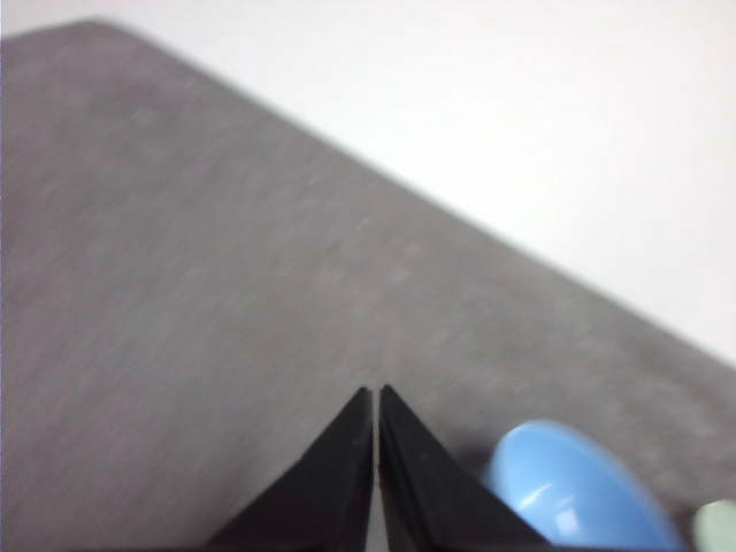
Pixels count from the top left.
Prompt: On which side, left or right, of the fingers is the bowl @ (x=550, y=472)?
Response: Right.

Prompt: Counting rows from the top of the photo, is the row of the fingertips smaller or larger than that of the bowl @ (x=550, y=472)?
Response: Smaller.

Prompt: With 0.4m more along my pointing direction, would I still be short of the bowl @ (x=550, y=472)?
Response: No.

